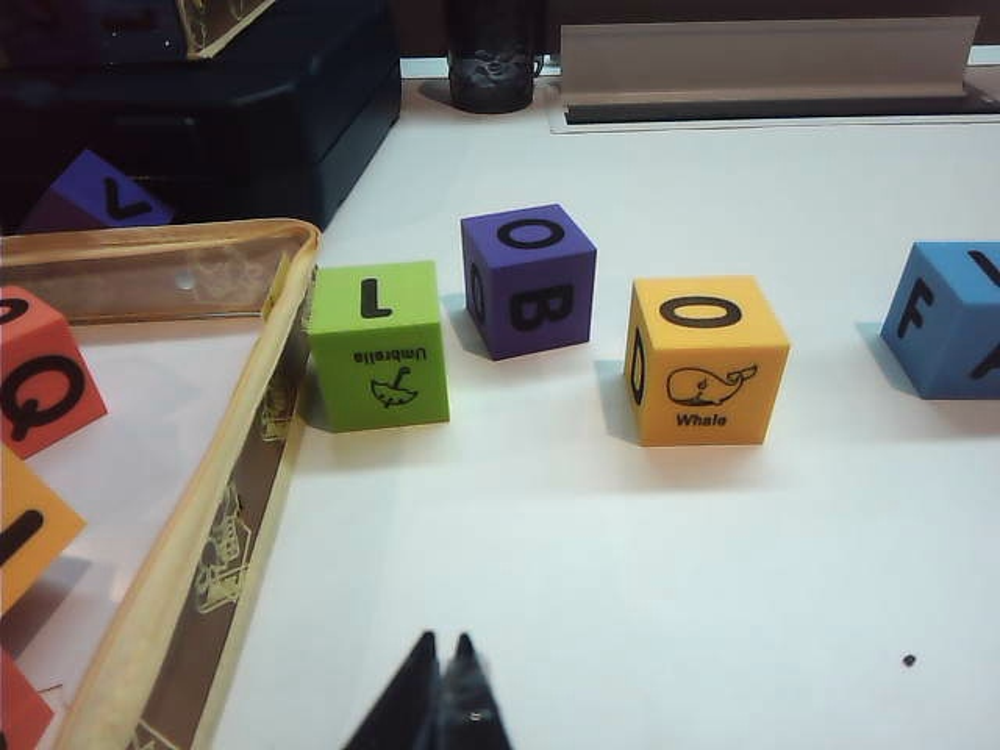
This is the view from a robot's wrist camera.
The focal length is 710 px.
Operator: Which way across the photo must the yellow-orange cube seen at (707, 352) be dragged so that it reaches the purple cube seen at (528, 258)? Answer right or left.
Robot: left
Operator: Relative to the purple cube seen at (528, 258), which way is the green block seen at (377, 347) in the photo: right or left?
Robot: left
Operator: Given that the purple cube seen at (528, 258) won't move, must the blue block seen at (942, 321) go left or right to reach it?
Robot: left
